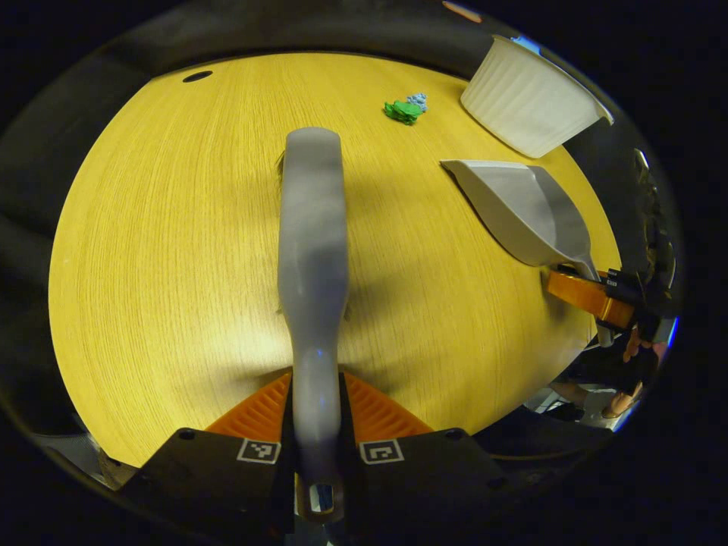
Input: What is the depth value of the yellow round table at (168, 243)? Don't use digits.
Output: Thirteen centimetres
Input: Of the spot at pixel (505, 236) and the spot at pixel (322, 328), which has the smaller depth?
Output: The spot at pixel (322, 328)
Input: Which has the larger depth value, the spot at pixel (151, 353) or the spot at pixel (469, 312)?
Output: The spot at pixel (469, 312)
Input: Compare the depth of the spot at pixel (136, 368) and the spot at pixel (140, 249); which is closer to the camera?
Output: The spot at pixel (136, 368)
Input: What distance separates the spot at pixel (407, 283) from the camera? Don't use digits.
Output: Seventeen centimetres
